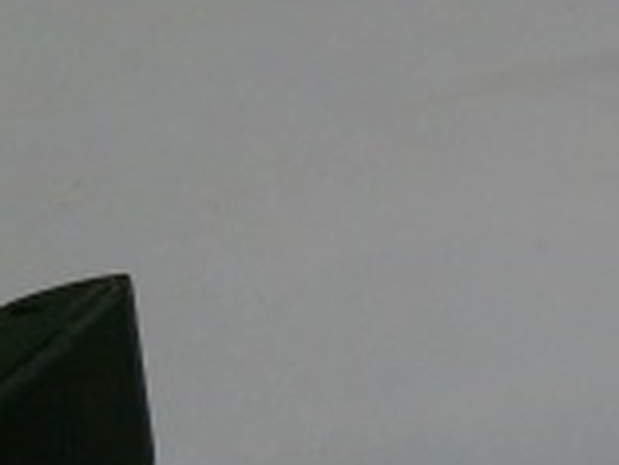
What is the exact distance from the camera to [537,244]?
0.810 ft

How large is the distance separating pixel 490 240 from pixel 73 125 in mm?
133

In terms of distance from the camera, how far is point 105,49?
318 millimetres

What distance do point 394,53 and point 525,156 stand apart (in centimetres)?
7.0

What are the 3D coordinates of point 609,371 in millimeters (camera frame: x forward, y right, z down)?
(213, 77, 36)

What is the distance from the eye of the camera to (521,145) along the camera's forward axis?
280 millimetres

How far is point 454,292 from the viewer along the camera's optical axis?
235 millimetres

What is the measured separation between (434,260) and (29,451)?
0.585 ft

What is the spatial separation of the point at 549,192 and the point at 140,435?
196 millimetres

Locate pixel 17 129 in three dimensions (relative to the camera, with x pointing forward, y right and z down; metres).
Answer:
(0.288, -0.084, -0.030)

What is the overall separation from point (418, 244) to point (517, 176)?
0.046m

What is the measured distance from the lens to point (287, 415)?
0.209 metres

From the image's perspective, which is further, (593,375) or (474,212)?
(474,212)

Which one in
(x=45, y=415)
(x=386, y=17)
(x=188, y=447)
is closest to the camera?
(x=45, y=415)

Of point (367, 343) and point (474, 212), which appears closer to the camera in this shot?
point (367, 343)

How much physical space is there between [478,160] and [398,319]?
0.237 feet

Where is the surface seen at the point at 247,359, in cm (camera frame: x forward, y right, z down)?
(22.1, -1.4, 3.2)

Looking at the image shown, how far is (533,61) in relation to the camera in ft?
1.035

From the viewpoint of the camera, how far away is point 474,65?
0.314m

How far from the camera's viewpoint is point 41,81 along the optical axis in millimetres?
306

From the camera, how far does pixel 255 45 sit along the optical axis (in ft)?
1.052

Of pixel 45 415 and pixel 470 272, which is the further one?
pixel 470 272

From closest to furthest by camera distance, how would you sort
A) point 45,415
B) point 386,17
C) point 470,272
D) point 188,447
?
point 45,415 < point 188,447 < point 470,272 < point 386,17
